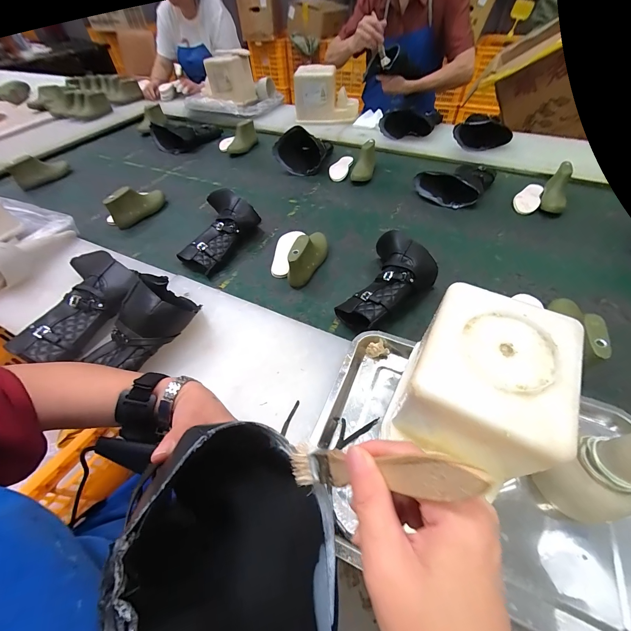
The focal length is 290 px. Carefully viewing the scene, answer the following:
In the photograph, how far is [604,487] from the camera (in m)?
0.29

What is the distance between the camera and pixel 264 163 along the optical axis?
38.46 inches

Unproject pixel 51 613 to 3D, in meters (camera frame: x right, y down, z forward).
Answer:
(-0.131, 0.148, 0.142)

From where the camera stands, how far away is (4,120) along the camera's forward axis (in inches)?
49.53

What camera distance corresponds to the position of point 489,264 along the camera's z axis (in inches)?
26.44

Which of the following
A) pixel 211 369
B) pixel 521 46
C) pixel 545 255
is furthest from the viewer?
pixel 521 46

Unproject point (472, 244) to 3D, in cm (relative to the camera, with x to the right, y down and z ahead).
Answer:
(39.3, -17.6, 71.5)

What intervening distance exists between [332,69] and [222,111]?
1.567ft

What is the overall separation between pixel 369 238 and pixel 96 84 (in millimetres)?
1639

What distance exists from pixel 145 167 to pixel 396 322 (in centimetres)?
104.6

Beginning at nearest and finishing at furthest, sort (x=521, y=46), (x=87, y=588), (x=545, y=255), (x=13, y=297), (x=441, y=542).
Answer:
(x=441, y=542) → (x=87, y=588) → (x=13, y=297) → (x=545, y=255) → (x=521, y=46)

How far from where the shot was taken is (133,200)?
80.1 cm

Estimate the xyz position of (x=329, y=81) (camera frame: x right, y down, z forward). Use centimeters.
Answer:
(5.5, -90.9, 111.1)

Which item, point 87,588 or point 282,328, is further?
point 282,328

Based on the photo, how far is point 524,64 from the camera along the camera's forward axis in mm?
1033

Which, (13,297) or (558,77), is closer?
(13,297)

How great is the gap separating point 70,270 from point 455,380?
0.76 m

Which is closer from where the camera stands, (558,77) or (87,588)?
(87,588)

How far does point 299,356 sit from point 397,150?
0.91m

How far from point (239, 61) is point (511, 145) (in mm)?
1100

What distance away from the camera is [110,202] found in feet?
2.47

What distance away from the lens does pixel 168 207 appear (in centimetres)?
86.6

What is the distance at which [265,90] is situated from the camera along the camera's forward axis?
1.41m
